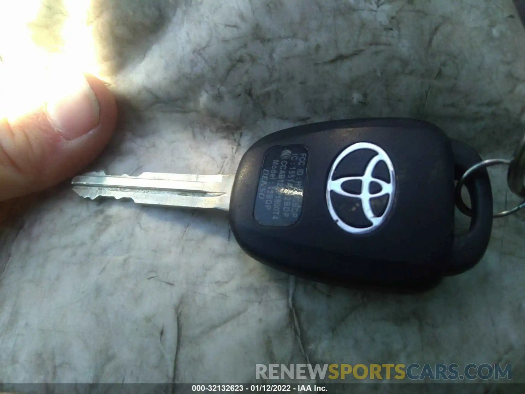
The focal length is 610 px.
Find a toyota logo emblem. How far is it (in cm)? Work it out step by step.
Pixel: (361, 187)
Edges: (354, 232), (367, 142)
Size in pixels = √((367 − 354)² + (232 − 142)²) = 91 px
True size ≈ 2.0 cm
Distance from the camera = focal length × true size ÷ size in pixels = 610 × 2.0 ÷ 91 = 13.4 cm
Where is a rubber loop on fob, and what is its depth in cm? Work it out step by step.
Pixel: (479, 208)
Edges: (471, 267), (472, 148)
Size in pixels = √((472 − 471)² + (267 − 148)²) = 119 px
True size ≈ 2.5 cm
Distance from the camera = focal length × true size ÷ size in pixels = 610 × 2.5 ÷ 119 = 12.8 cm
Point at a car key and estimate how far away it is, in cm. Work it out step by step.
Pixel: (340, 203)
Edges: (72, 181), (491, 213)
Size in pixels = √((491 − 72)² + (213 − 181)²) = 420 px
True size ≈ 9.0 cm
Distance from the camera = focal length × true size ÷ size in pixels = 610 × 9.0 ÷ 420 = 13.1 cm
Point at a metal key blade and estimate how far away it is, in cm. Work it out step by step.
Pixel: (159, 189)
Edges: (71, 183), (230, 192)
Size in pixels = √((230 − 71)² + (192 − 183)²) = 159 px
True size ≈ 4.0 cm
Distance from the camera = focal length × true size ÷ size in pixels = 610 × 4.0 ÷ 159 = 15.3 cm
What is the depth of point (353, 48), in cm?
14.5
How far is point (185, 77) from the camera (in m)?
0.159
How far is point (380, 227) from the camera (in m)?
0.125
